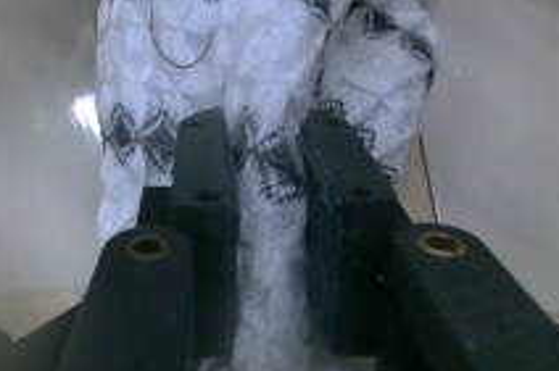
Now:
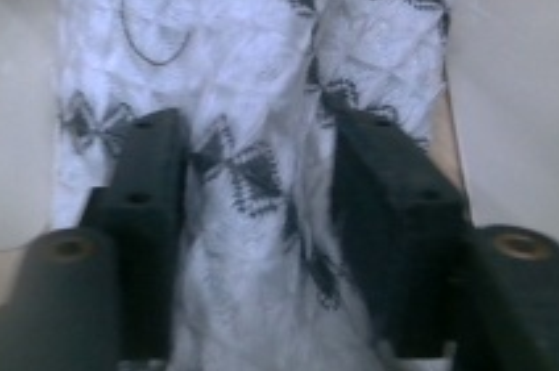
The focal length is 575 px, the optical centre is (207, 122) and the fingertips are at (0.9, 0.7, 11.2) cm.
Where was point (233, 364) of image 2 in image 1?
[262, 348]
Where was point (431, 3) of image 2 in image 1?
[422, 55]
